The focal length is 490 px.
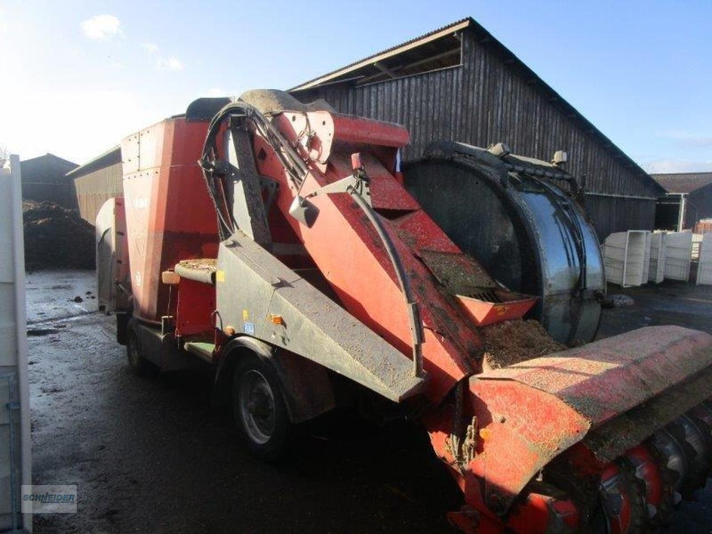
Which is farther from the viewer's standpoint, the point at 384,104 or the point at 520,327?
the point at 384,104

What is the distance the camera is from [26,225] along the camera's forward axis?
20219mm

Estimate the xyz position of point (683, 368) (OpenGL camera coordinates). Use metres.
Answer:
(1.98, -0.61, -2.93)

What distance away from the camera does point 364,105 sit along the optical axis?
1033 centimetres

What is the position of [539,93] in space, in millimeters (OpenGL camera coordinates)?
(5145, 4864, -13656)

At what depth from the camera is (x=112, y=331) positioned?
337 inches

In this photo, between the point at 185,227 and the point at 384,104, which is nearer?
the point at 185,227

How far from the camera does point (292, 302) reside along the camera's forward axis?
10.5ft

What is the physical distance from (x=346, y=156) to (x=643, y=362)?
95.7 inches

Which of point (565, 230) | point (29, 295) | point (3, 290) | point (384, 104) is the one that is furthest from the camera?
point (29, 295)

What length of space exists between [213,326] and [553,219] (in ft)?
10.4

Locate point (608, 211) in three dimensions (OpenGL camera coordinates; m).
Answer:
(9.14, 2.02, -17.58)

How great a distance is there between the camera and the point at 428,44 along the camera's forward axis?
11.8 m

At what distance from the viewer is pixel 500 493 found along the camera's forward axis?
90.3 inches

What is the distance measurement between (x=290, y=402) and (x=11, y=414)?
156 cm

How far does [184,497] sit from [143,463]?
2.23 ft

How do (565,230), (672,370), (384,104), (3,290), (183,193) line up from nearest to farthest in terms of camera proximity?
(3,290) → (672,370) → (565,230) → (183,193) → (384,104)

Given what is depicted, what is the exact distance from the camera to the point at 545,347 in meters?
3.08

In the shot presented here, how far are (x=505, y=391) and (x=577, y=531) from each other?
652 mm

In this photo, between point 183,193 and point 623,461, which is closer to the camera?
point 623,461

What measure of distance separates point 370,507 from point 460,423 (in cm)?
114

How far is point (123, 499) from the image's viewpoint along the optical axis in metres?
3.35

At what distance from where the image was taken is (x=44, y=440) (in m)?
4.26
